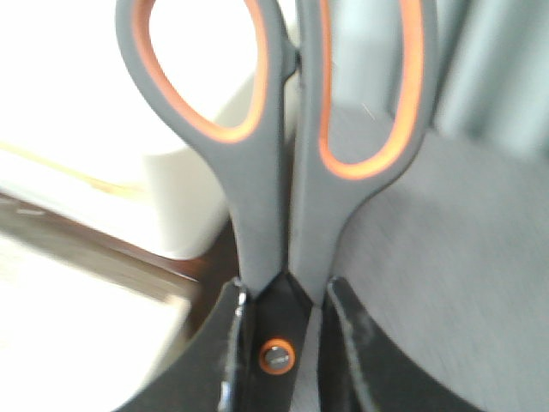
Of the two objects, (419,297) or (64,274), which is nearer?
(64,274)

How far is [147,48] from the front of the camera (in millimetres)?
100

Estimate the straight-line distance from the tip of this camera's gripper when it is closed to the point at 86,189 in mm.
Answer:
155

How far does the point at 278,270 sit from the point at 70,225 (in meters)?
0.19

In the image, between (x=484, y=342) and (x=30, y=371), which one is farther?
(x=484, y=342)

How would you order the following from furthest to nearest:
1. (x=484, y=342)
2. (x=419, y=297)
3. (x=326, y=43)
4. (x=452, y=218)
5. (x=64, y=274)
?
1. (x=452, y=218)
2. (x=419, y=297)
3. (x=484, y=342)
4. (x=64, y=274)
5. (x=326, y=43)

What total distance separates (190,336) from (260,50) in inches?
8.29

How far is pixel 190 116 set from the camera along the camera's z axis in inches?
4.07

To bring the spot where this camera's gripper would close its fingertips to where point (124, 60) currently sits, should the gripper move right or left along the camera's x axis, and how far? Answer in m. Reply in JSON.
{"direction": "left", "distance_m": 0.037}

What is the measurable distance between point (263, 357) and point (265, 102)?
7.0 centimetres

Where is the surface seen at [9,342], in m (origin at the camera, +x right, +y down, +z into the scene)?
(-0.171, 0.093, 0.269)

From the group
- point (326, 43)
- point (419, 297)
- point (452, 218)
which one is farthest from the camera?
point (452, 218)

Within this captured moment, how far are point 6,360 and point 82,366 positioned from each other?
0.05 metres

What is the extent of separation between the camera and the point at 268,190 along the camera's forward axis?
10.8 centimetres

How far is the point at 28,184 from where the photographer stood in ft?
0.80

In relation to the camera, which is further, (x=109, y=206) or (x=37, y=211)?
(x=37, y=211)

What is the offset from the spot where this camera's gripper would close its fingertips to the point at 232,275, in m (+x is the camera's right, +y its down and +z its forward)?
(-0.031, 0.021, 0.162)

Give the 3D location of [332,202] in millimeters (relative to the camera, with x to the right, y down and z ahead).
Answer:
(14, 1, 111)

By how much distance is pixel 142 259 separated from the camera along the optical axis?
24.9cm

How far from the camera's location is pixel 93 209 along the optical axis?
9.20 inches

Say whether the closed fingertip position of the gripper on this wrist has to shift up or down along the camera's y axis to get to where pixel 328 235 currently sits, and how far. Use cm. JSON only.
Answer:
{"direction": "up", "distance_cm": 2.1}

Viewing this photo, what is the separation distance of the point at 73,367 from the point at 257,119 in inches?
9.15

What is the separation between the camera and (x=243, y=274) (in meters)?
0.12

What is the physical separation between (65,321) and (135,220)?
112 mm

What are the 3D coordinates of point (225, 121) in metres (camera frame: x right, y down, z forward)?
(-0.028, -0.041, 0.226)

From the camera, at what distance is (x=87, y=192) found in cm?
22.7

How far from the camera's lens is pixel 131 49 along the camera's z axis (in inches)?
3.88
